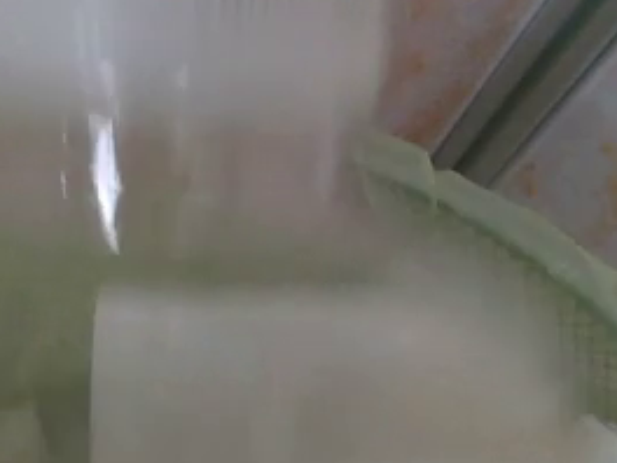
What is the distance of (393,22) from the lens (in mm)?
343

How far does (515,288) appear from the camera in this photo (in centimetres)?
21.8

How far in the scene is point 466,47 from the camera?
427mm

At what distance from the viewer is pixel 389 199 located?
0.215 meters

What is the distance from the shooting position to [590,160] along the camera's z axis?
50.4 centimetres

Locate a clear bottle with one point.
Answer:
(160,195)

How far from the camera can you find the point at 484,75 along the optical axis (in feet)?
1.569

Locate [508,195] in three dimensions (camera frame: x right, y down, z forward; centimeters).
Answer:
(11.4, -2.2, 55.6)

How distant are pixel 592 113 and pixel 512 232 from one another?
29.6 centimetres

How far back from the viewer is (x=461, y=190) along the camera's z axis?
0.219 meters

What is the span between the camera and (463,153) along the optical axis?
529 mm

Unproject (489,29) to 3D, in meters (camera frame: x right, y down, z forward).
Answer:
(0.080, -0.091, 0.423)
